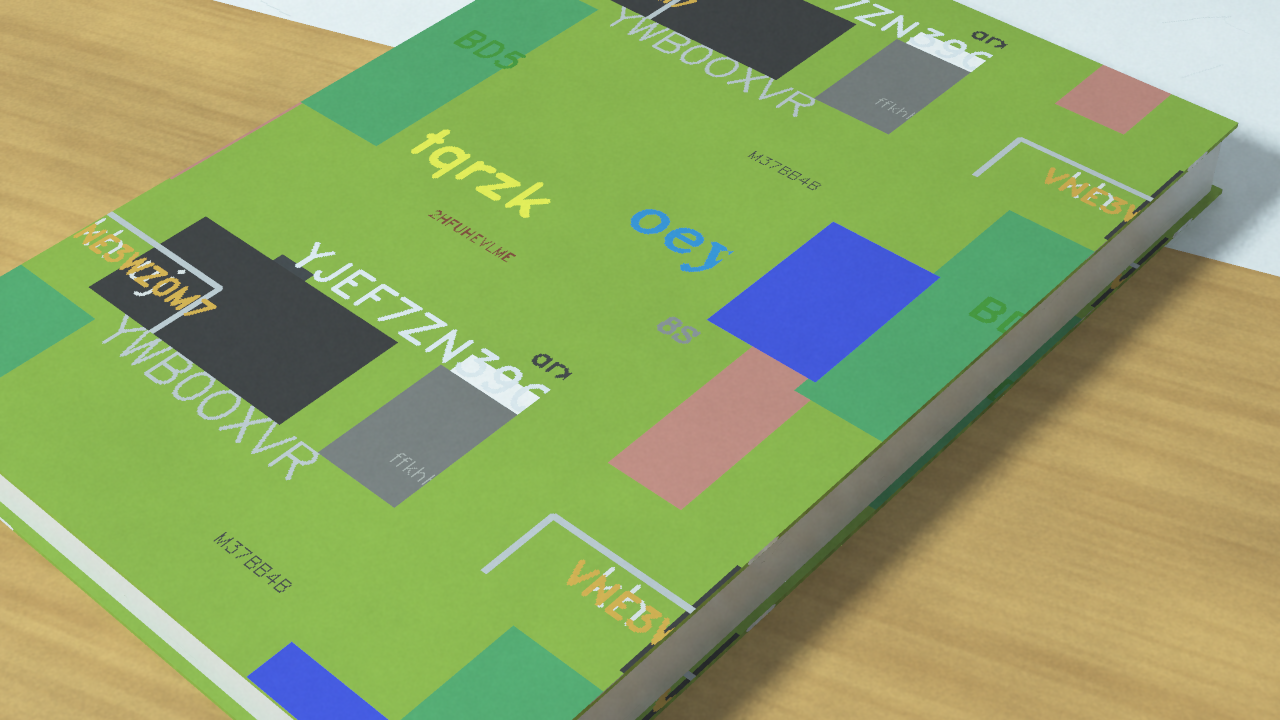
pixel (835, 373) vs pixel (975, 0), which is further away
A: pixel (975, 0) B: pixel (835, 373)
A
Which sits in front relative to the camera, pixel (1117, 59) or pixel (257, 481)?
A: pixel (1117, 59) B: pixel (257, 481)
B
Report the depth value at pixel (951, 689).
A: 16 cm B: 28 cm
B
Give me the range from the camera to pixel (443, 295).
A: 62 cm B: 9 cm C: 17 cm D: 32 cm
D
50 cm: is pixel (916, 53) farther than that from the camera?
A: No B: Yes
A
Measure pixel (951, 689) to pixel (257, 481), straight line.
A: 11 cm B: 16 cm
A
